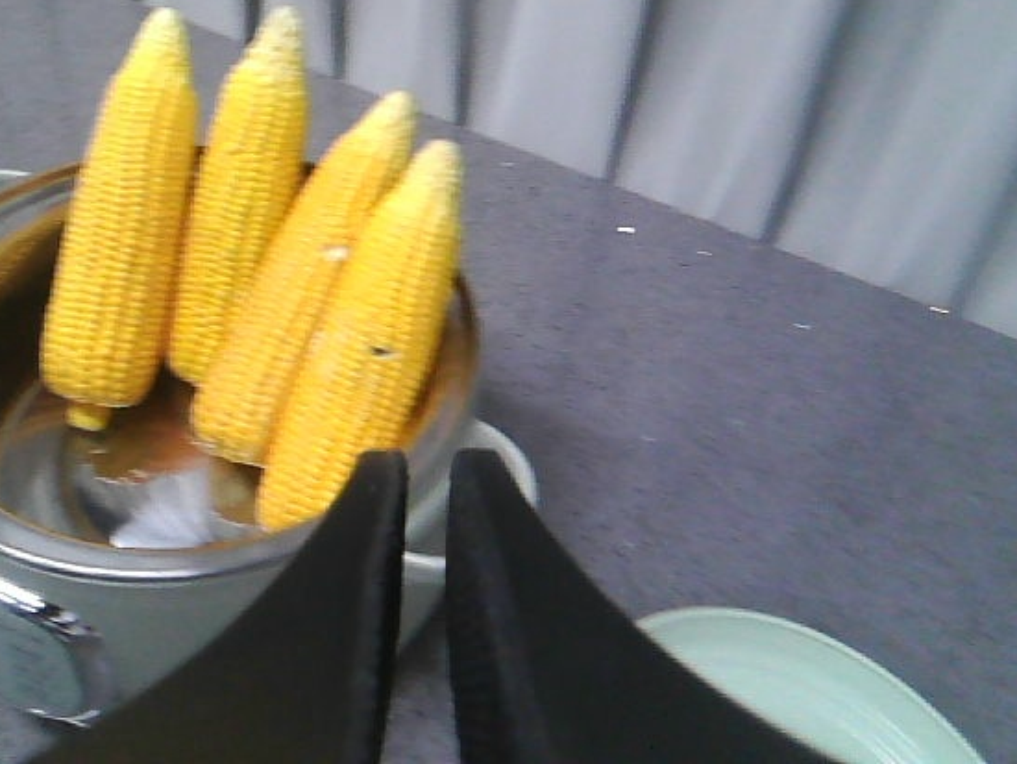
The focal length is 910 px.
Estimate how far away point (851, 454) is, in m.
0.531
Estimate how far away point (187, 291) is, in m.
0.418
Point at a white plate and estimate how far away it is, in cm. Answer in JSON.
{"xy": [777, 666], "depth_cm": 40.2}
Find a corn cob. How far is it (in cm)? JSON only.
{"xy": [104, 337], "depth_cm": 39.9}
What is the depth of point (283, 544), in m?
0.296
